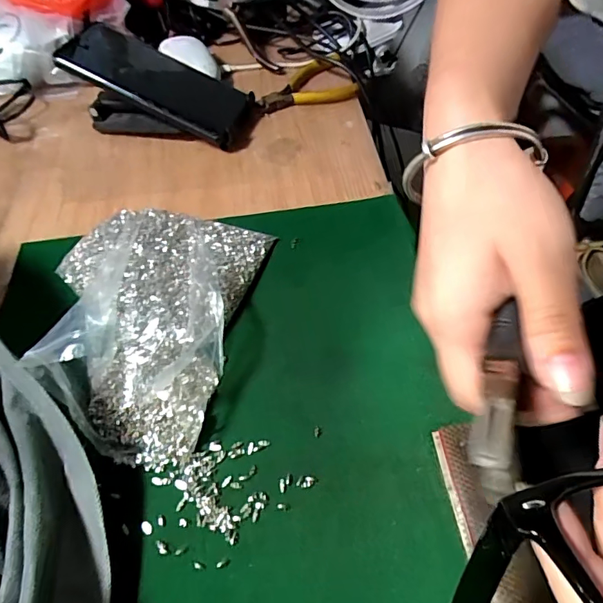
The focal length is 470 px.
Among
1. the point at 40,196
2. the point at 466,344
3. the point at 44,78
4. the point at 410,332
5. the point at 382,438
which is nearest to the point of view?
the point at 466,344

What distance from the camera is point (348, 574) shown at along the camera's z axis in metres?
0.232

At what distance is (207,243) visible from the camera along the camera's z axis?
339 millimetres

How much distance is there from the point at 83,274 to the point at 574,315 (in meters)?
0.290

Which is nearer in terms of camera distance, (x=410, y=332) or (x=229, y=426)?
(x=229, y=426)

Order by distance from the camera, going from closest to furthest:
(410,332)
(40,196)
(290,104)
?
(410,332)
(40,196)
(290,104)

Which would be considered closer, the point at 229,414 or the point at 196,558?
the point at 196,558

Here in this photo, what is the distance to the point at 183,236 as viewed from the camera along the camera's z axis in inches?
13.29

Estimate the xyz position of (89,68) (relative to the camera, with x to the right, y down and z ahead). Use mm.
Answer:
(-188, -206, 415)

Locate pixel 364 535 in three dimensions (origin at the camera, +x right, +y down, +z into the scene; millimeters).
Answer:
(32, 121, 242)

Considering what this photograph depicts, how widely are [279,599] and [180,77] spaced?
0.429 meters

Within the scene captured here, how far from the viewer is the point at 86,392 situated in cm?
28.3

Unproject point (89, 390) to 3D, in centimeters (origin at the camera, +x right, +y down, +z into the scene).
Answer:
(-12.9, 5.4, 28.4)

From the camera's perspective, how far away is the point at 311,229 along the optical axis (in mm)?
371

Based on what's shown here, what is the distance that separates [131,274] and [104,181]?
0.158 metres

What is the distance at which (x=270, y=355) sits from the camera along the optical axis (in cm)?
30.6

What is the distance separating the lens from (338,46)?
525mm

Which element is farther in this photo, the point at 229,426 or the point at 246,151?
the point at 246,151

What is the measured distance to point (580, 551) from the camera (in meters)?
0.124

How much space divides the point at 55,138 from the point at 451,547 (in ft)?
1.612

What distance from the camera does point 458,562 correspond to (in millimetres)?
230

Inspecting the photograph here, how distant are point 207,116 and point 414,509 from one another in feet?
1.194

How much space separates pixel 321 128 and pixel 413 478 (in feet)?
1.097
